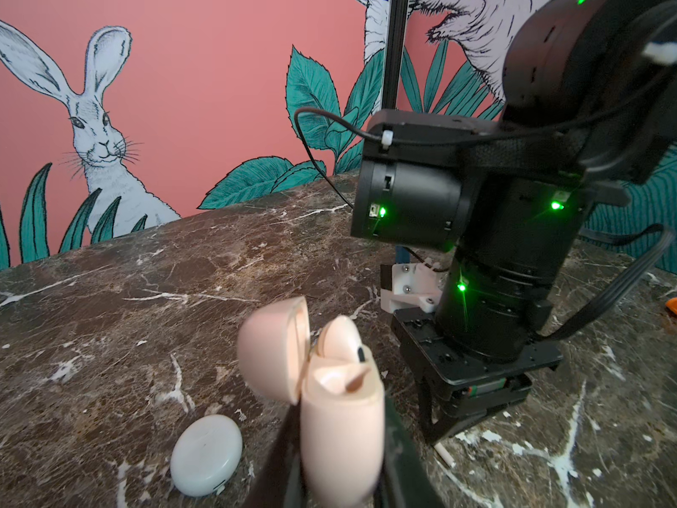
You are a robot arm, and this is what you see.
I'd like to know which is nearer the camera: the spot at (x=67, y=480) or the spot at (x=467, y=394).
the spot at (x=467, y=394)
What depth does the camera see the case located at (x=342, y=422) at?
64 mm
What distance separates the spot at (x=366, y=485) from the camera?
66 mm
